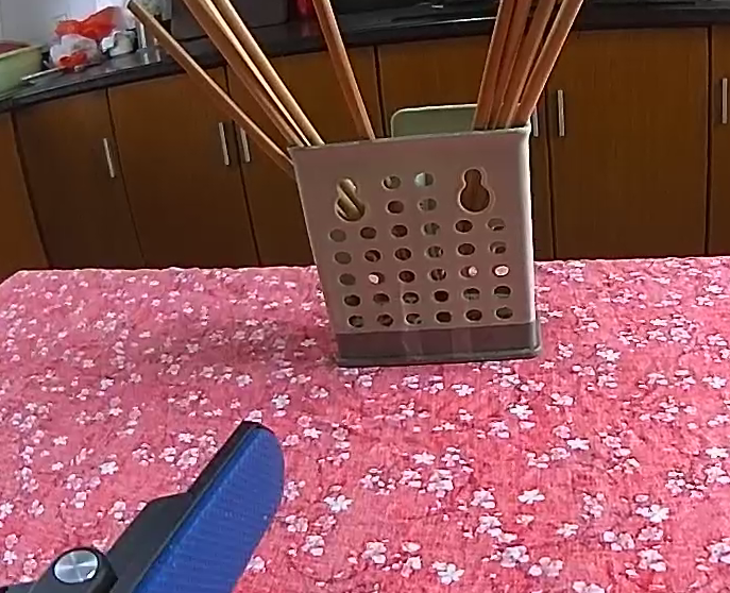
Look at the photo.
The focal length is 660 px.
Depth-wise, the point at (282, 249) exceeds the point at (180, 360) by 1.23 m.
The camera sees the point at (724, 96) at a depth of 1.26 m.
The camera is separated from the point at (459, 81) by 1.40 m.
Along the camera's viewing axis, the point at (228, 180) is 1.63 m out.
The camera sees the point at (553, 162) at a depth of 1.43 m.
